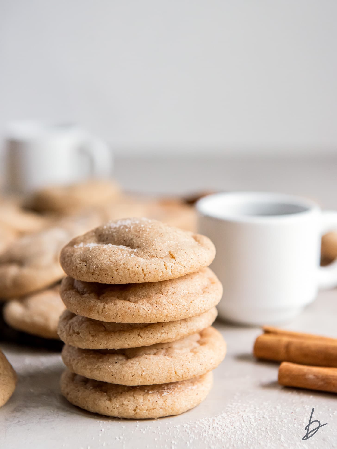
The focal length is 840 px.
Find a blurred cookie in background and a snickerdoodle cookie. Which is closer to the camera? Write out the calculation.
Blurred cookie in background: pixel (73, 196), depth ≈ 67.2 cm
Snickerdoodle cookie: pixel (143, 299), depth ≈ 37.3 cm
Depths: 37.3 < 67.2
Answer: snickerdoodle cookie
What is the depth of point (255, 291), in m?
0.48
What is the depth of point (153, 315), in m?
0.37
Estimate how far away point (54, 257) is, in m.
0.48
